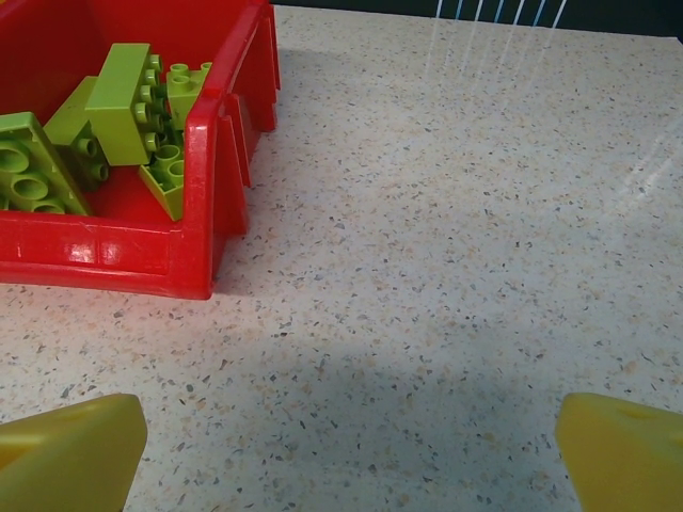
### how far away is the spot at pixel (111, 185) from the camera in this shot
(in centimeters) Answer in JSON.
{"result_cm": 23.0}

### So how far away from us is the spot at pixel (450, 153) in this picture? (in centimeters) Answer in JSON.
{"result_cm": 26.6}

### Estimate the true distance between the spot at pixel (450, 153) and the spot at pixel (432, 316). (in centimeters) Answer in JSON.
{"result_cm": 12.4}

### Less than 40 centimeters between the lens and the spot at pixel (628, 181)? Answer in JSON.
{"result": true}

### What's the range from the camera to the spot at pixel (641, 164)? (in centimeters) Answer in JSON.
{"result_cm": 26.9}

